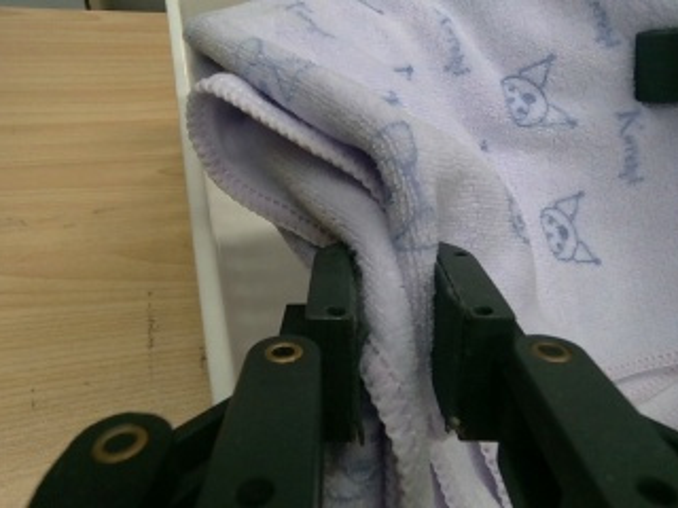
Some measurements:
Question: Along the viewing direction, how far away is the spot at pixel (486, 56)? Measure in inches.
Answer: 6.6 inches, roughly.

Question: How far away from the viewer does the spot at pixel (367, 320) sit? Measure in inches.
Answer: Roughly 3.7 inches from the viewpoint.

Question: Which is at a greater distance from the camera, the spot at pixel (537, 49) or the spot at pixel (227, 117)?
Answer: The spot at pixel (537, 49) is deeper.

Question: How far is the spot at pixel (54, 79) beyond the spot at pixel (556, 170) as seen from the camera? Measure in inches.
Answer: I'd say 4.7 inches.

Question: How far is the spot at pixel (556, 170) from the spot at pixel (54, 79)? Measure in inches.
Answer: About 11.7 inches, straight-line.

